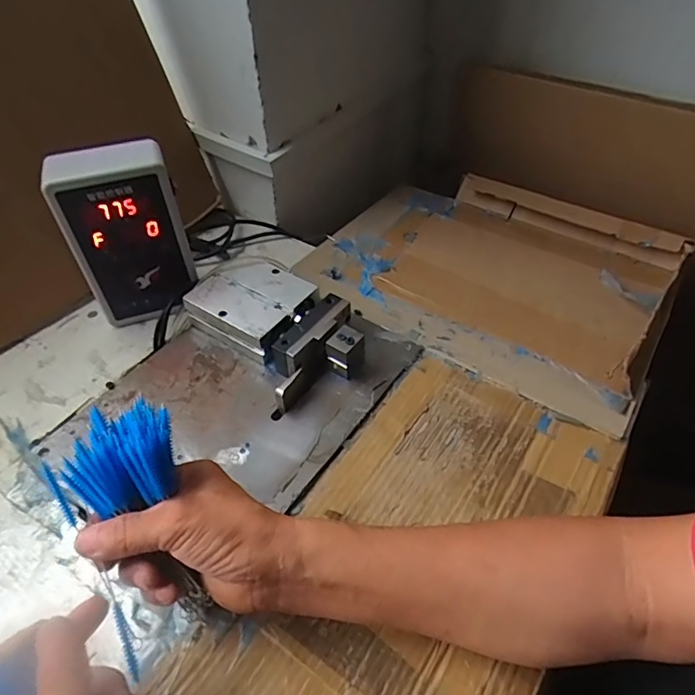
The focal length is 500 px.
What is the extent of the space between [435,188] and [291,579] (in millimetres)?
895

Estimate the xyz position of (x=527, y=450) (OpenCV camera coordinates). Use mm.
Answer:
(164, 93, 458)

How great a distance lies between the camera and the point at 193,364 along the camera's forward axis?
52.3 centimetres

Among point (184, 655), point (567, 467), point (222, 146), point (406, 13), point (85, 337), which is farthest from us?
point (406, 13)

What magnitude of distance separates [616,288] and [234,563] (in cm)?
53.0

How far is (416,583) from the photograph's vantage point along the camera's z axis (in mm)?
313

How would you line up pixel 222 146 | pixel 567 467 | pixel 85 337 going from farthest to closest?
pixel 222 146 > pixel 85 337 > pixel 567 467

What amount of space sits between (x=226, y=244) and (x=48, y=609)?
17.89 inches

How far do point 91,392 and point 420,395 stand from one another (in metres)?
0.334

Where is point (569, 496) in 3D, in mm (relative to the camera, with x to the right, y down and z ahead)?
(188, 125, 426)

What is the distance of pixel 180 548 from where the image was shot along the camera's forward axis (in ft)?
0.989

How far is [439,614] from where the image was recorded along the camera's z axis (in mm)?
315

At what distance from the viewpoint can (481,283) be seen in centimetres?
60.8

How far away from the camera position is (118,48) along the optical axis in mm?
579

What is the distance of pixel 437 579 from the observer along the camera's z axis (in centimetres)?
31.2

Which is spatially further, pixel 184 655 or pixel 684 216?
pixel 684 216

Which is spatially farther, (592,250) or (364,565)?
(592,250)

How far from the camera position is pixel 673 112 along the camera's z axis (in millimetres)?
616

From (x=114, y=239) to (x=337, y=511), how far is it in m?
0.343

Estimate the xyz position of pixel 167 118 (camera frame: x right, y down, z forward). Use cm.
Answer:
(-23.1, -29.3, 64.5)

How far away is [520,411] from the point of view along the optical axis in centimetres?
48.6

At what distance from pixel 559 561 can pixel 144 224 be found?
1.518ft

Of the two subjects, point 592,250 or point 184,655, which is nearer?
point 184,655
